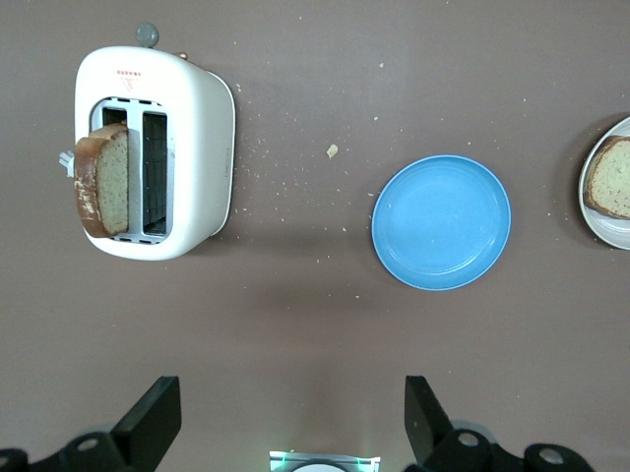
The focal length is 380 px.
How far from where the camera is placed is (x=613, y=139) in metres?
0.511

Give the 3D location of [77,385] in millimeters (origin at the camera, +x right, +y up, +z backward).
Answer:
(-414, -251, -650)

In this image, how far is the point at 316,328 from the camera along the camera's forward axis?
614 mm

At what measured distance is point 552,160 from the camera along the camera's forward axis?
0.541m

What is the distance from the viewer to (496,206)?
0.547 meters

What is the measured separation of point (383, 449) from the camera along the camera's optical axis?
670 millimetres

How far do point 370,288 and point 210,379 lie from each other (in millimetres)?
312

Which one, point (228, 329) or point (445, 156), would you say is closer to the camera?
point (445, 156)

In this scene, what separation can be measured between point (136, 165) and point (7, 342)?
0.473m

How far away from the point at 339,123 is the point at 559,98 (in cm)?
30.5

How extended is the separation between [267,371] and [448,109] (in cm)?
49.2

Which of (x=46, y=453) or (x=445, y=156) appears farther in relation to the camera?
(x=46, y=453)

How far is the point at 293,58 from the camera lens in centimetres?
51.5

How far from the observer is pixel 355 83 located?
52.1 centimetres

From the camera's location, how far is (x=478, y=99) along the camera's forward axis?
0.523m

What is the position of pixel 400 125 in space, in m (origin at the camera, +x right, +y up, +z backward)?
(0.115, 0.161, -0.534)

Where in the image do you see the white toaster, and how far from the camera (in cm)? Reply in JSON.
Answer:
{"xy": [197, 147], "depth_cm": 40.2}

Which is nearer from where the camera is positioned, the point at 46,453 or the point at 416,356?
the point at 416,356
